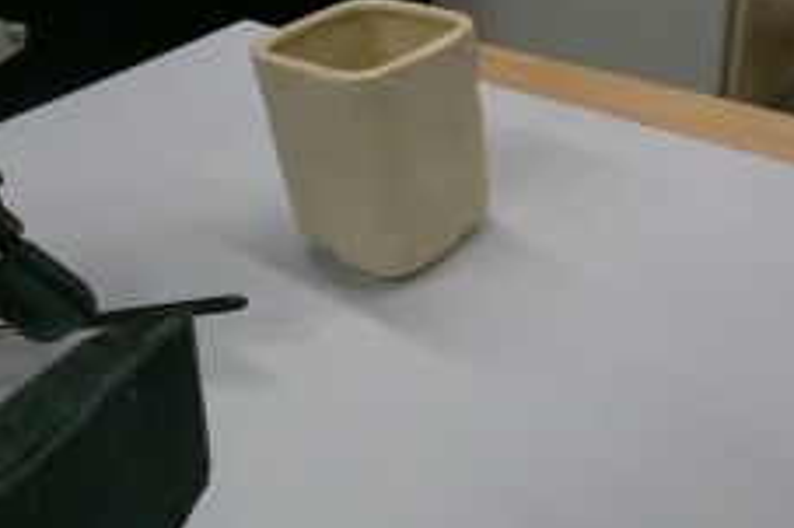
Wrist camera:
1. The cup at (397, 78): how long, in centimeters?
13.4
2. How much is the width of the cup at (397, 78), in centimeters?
9.6
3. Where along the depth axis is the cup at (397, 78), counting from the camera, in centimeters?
30.3
